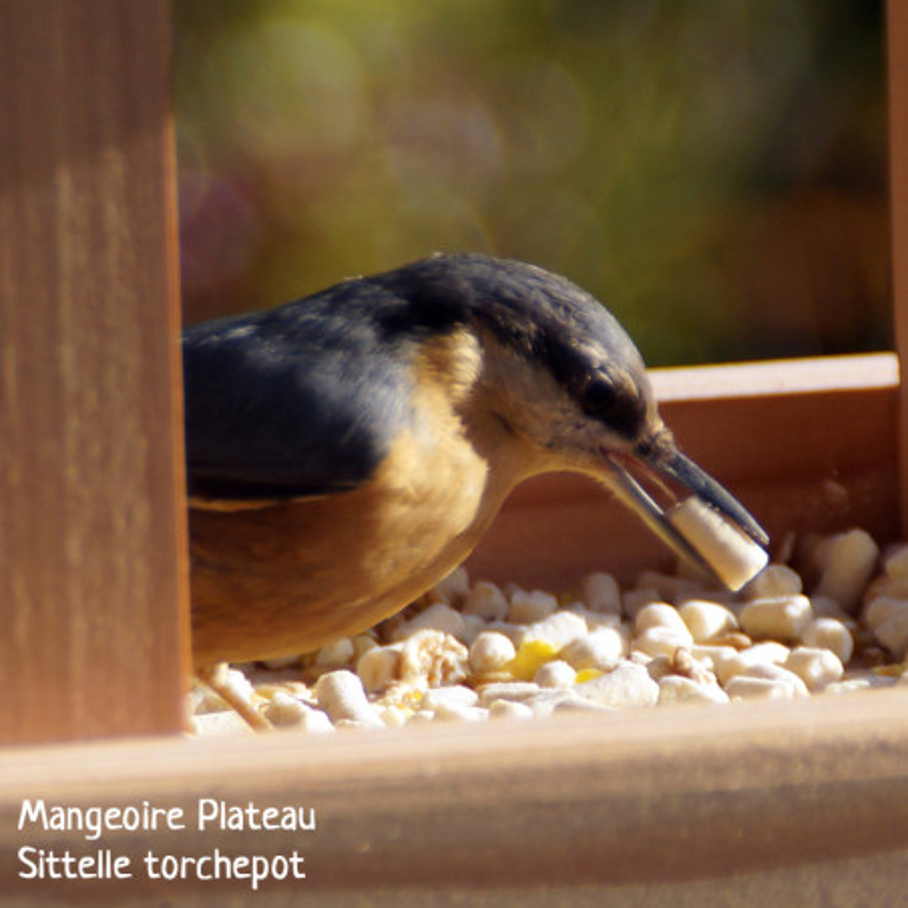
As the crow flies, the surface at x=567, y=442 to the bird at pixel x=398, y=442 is 0.028 meters.
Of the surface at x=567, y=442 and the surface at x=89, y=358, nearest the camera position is the surface at x=89, y=358.
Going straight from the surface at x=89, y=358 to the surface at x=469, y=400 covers 0.102 meters.
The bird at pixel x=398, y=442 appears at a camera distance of 0.281 meters.
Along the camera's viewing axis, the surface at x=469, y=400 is 0.296 meters out.
